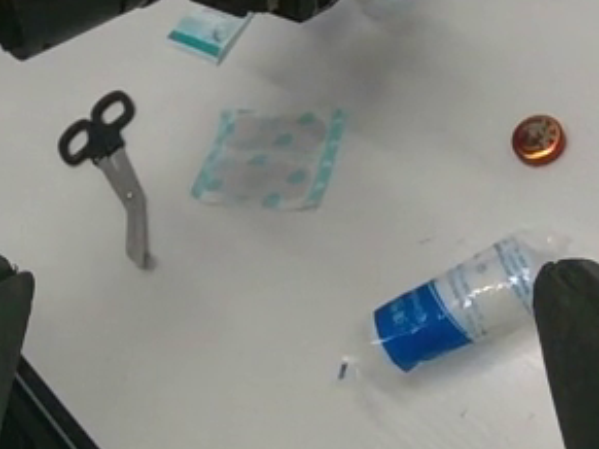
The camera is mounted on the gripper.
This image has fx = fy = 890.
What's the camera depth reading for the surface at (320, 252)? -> Approx. 482 mm
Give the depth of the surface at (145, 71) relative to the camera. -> Approx. 611 mm
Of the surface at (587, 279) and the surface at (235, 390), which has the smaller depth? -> The surface at (587, 279)
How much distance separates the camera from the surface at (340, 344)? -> Approx. 454 mm
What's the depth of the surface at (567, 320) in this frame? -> Approx. 137 mm
